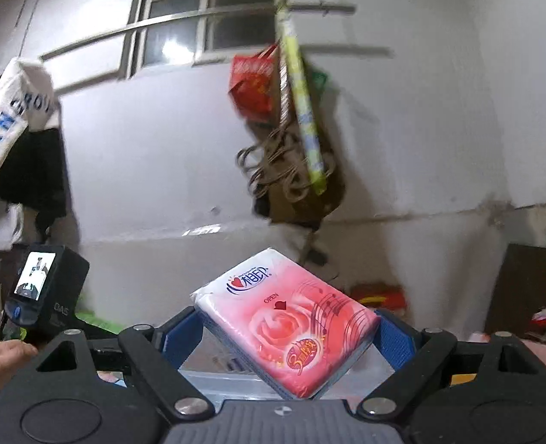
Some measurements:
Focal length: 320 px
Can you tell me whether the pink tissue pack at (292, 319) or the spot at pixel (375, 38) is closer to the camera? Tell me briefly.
The pink tissue pack at (292, 319), by the look of it.
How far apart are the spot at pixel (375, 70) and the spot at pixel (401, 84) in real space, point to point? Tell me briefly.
Somewhere around 0.116 m.
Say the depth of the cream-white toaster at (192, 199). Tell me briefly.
I don't see any cream-white toaster in this image.
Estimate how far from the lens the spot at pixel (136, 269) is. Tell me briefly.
The camera is 1.179 m from the spot at pixel (136, 269).
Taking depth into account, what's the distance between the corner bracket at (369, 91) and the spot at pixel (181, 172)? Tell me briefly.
No corner bracket in view, so I can't say.
